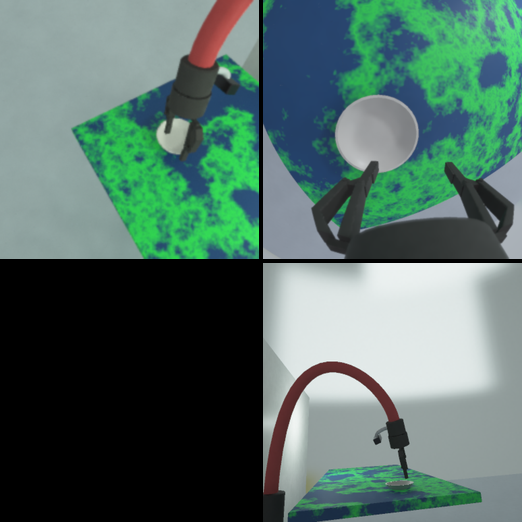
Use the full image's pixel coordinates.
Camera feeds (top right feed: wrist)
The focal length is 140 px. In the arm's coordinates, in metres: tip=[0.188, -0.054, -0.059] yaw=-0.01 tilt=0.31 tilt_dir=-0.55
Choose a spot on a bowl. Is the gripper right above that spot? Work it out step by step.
Bowl: pixel (376, 133)
Where the gripper would land: (404, 153)
Offset right in the image: about -0.036 m
Offset up in the image: about 0.029 m
Image right, in the arm's axes = (cos(yaw), sin(yaw)) = (cos(-0.01), sin(-0.01)) = (1.000, -0.010)
Image up, in the arm's axes = (-sin(yaw), cos(yaw)) = (0.010, 1.000)
Move = offset right * image right + offset up * image up = -0.036 * (1.000, -0.010) + 0.029 * (0.010, 1.000) = (-0.036, 0.029) m
New position = tip + move = (0.188, -0.054) + (-0.036, 0.029) = (0.152, -0.025) m
Length of the move = sqrt((-0.036)^2 + 0.029^2) = 0.046 m
Lined up (within 0.02 m)? 0.046 >= 0.02, so no
